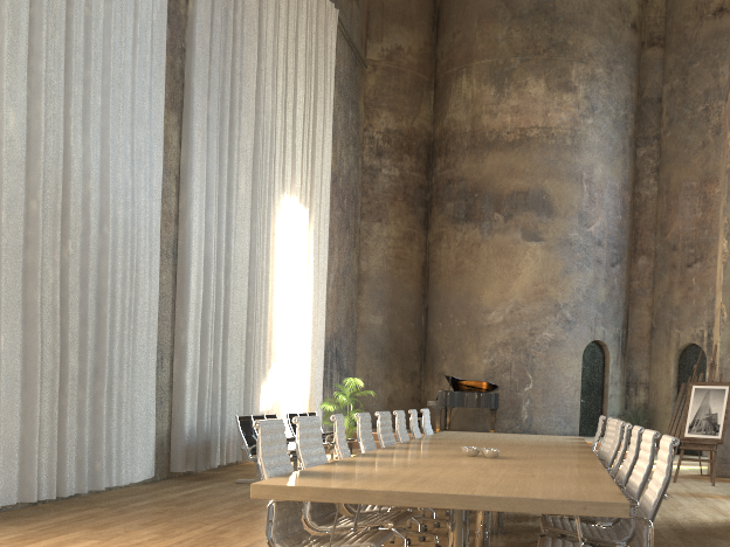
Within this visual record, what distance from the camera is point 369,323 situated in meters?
24.7

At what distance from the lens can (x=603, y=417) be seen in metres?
10.6

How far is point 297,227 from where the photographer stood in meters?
18.4

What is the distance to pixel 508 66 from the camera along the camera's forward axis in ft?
80.3

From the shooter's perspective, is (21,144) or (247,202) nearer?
(21,144)

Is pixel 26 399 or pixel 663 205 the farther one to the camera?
pixel 663 205

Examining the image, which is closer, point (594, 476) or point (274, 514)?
point (274, 514)

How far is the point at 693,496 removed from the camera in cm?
1277

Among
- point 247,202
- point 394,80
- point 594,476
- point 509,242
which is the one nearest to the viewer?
point 594,476

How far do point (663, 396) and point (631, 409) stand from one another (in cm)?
85

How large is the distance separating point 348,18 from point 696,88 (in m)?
8.18

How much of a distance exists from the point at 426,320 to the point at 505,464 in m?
19.6

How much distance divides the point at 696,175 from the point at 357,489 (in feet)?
70.3

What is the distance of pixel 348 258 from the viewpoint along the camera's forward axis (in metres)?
23.5

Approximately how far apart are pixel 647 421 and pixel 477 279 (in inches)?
205

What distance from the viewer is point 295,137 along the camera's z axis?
1809 cm

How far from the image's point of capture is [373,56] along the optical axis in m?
25.4

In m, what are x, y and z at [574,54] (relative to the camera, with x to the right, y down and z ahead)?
(4.82, -4.96, 24.35)

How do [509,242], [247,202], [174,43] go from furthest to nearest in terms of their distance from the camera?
[509,242]
[247,202]
[174,43]

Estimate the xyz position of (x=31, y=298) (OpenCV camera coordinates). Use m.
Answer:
(-2.92, 0.24, 9.25)

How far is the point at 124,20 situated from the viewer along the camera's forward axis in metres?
11.4

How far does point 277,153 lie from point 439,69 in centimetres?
1005

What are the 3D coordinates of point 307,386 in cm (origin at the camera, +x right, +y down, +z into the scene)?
(-107, 208, 1897)
